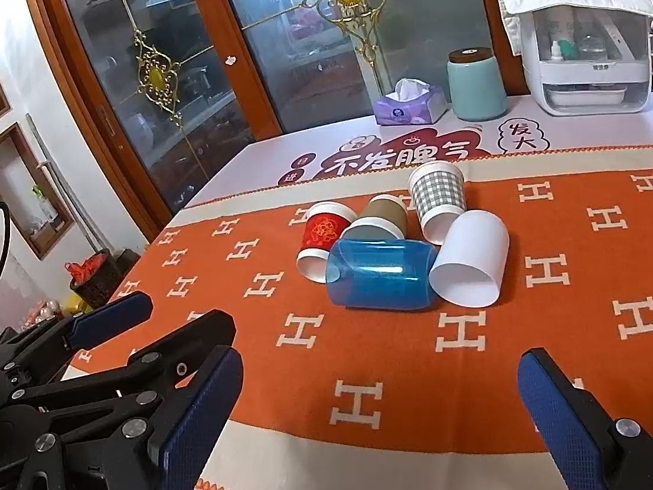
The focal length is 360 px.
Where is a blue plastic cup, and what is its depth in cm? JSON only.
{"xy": [365, 274], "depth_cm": 36.0}
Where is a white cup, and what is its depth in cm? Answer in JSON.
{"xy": [467, 272], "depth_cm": 32.5}
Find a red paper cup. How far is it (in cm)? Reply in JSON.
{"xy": [329, 219], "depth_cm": 43.4}
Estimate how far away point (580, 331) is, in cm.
29.4
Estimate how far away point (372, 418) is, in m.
0.294
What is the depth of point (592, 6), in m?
0.431
